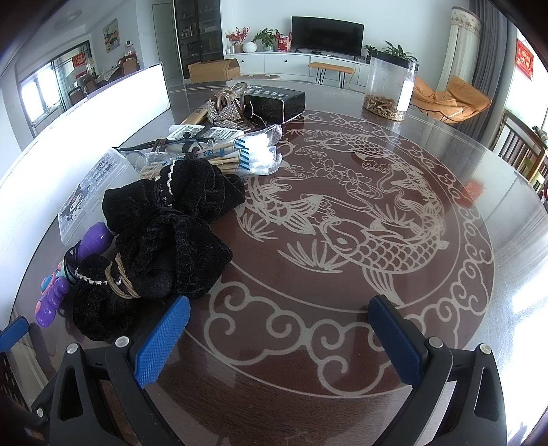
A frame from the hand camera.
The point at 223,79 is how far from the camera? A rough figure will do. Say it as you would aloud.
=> Two hundred three centimetres.
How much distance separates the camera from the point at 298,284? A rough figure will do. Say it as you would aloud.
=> Twelve centimetres.
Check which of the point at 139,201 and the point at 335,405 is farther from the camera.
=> The point at 139,201.
